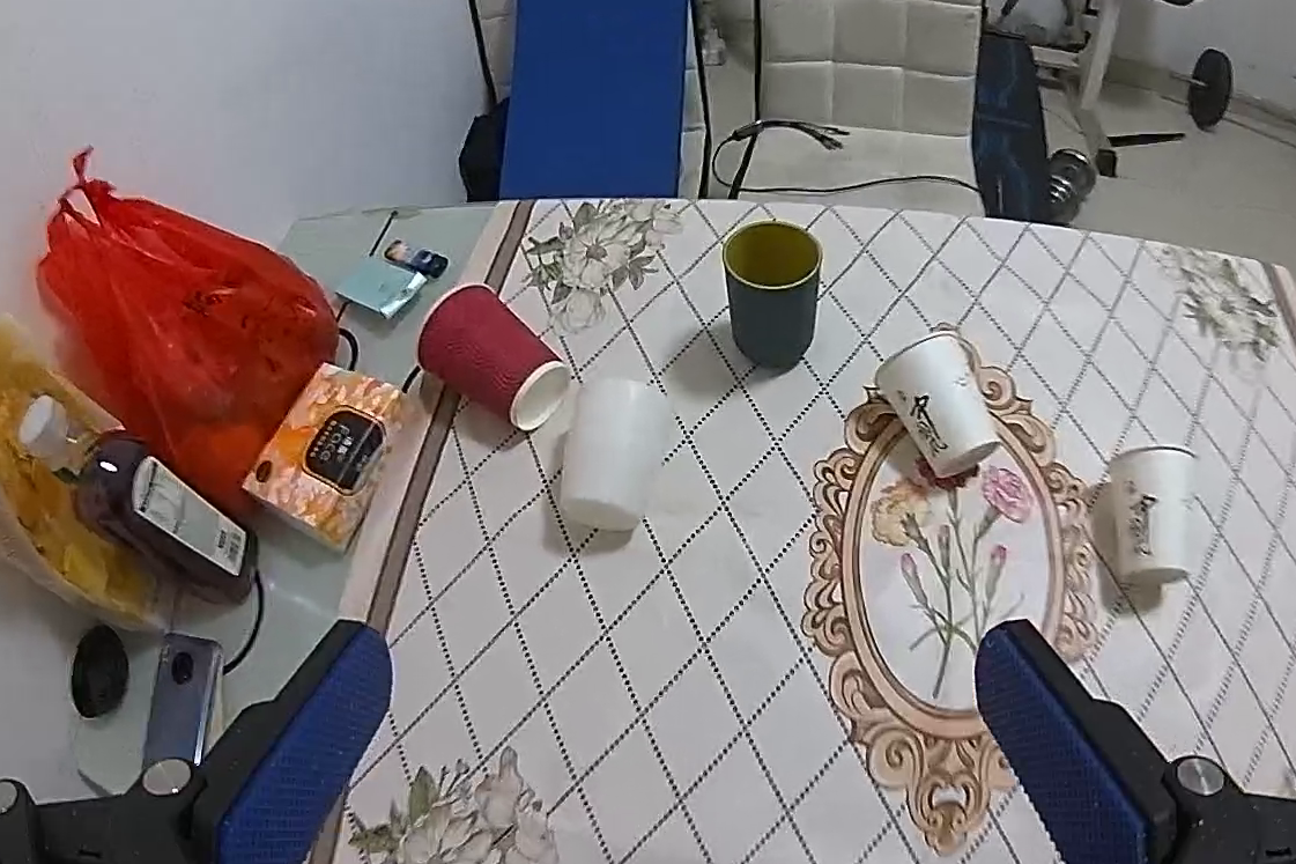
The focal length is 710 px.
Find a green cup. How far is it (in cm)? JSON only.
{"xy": [770, 296], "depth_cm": 49.4}
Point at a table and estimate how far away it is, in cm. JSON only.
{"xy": [1256, 672], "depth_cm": 38.5}
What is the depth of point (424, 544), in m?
0.527
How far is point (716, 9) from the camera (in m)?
2.115
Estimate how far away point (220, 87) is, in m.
0.603
